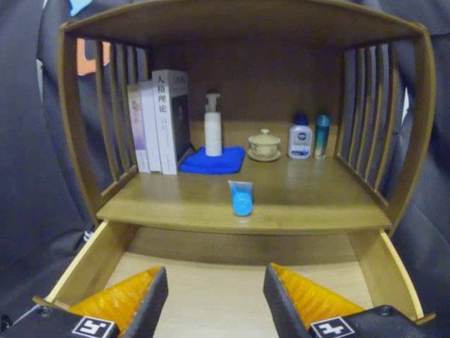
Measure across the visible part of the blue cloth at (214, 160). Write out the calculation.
Physical size ≈ 13.8 cm
Edges: (184, 161), (243, 160)
Apparent size = sqrt((243 - 184)^2 + (161 - 160)^2) = 59 px
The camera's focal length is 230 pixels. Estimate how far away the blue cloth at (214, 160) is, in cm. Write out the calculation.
Depth = focal length * physical size / apparent size = 230 * 13.8 / 59 = 53.8 cm
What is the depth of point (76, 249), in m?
1.043
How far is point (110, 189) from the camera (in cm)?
40.1
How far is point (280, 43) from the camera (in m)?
0.463
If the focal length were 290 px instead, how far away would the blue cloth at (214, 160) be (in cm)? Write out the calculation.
Depth = focal length * physical size / apparent size = 290 * 13.8 / 59 = 67.8 cm
